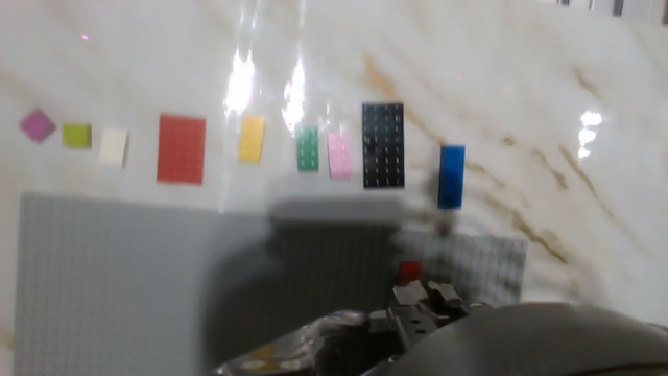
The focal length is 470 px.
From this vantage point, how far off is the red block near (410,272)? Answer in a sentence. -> In this image, the depth of the red block near (410,272) is roughly 36.9 cm.
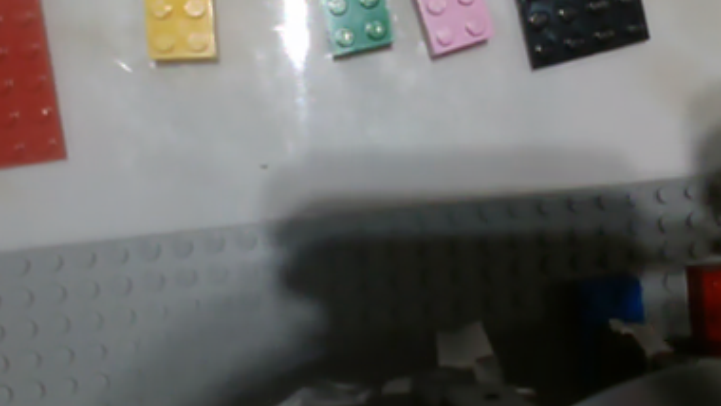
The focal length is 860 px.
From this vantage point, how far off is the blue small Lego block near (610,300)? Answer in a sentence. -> In this image, the depth of the blue small Lego block near (610,300) is roughly 22.2 cm.
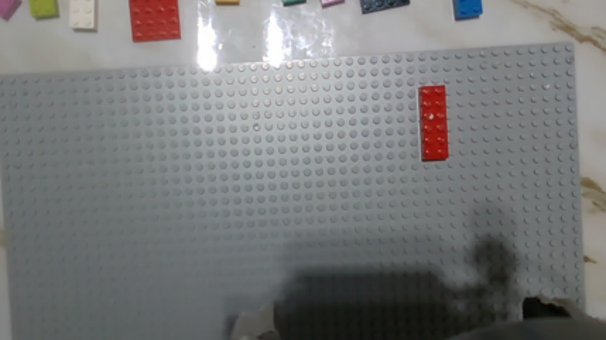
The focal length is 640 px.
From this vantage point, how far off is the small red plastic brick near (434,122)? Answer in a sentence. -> In this image, the depth of the small red plastic brick near (434,122) is roughly 41.8 cm.
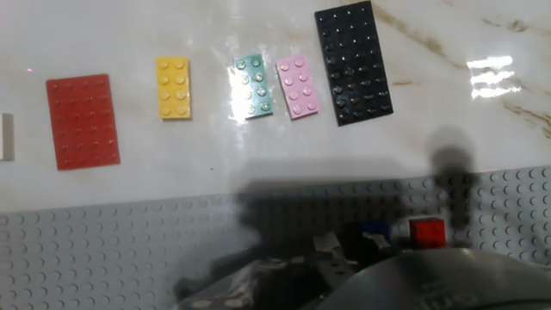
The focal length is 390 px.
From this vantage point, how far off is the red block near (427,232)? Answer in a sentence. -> In this image, the depth of the red block near (427,232) is roughly 21.6 cm.
